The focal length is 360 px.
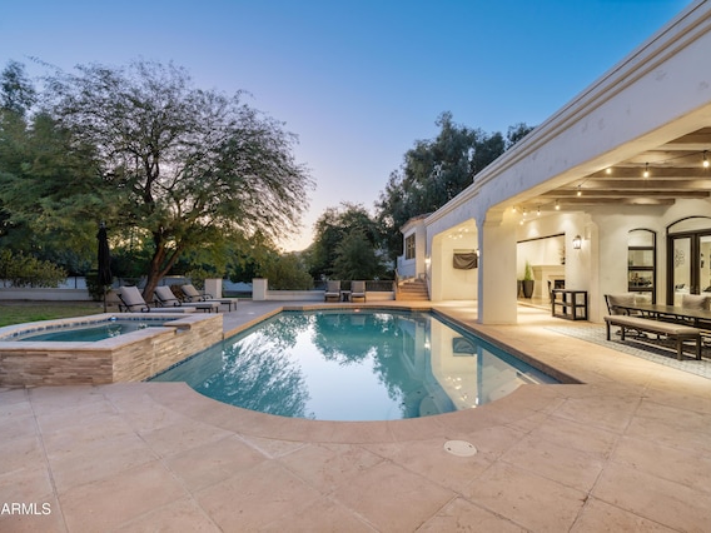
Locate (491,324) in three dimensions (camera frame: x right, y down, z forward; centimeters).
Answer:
(340, 145, 896)

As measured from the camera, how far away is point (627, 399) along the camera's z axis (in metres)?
3.79

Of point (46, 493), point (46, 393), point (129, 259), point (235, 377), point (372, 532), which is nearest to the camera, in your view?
point (372, 532)

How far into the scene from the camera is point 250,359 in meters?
6.96

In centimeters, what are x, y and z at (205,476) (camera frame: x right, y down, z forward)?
(-97, 136, 237)

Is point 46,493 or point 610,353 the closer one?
point 46,493

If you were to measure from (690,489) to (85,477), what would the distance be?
3.79m

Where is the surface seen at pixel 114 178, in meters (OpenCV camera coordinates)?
(-7.67, -2.82, 11.72)

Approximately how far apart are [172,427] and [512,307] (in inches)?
317

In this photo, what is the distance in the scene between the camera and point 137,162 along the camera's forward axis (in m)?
11.8

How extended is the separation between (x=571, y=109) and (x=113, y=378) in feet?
22.8

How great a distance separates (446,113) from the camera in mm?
26857

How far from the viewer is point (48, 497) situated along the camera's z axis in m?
2.16

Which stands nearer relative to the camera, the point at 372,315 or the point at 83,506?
the point at 83,506

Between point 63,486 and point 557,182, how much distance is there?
6903mm

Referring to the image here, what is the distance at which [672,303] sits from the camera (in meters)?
9.05

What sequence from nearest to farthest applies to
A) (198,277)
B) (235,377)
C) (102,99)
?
(235,377)
(102,99)
(198,277)

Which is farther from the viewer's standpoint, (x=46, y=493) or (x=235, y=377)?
(x=235, y=377)

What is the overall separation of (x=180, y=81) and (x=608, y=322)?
1366 centimetres

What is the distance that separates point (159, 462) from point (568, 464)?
9.36 feet

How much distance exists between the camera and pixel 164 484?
227 centimetres

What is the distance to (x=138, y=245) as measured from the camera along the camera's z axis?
12.5m

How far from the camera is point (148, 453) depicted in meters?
2.68
